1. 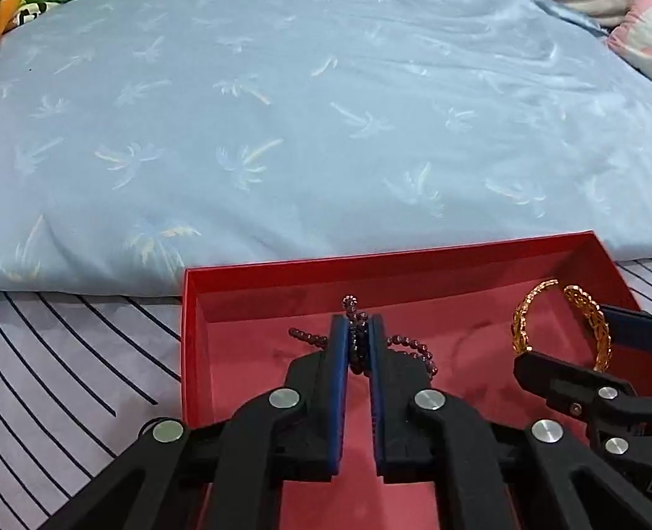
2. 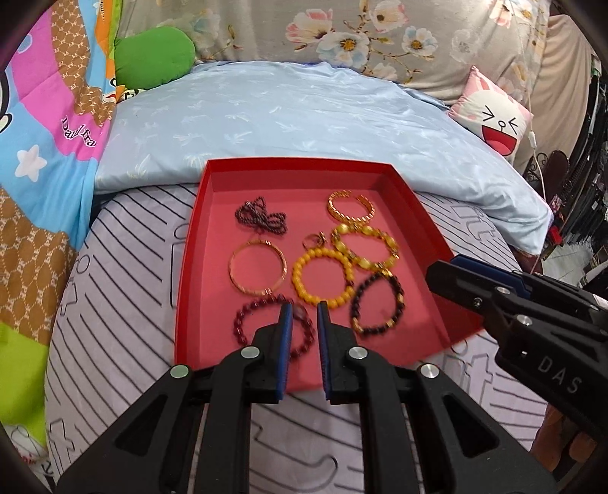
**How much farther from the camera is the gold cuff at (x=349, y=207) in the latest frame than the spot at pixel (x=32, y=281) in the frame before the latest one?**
0.126m

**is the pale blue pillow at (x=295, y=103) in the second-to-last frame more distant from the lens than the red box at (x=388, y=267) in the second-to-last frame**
yes

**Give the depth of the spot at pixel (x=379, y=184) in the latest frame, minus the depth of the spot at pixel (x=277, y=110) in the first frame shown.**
0.059m

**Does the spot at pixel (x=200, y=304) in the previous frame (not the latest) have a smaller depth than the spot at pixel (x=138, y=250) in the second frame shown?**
yes

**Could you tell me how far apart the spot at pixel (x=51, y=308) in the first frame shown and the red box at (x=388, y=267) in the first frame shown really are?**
0.200m

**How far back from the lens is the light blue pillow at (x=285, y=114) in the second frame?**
0.389m

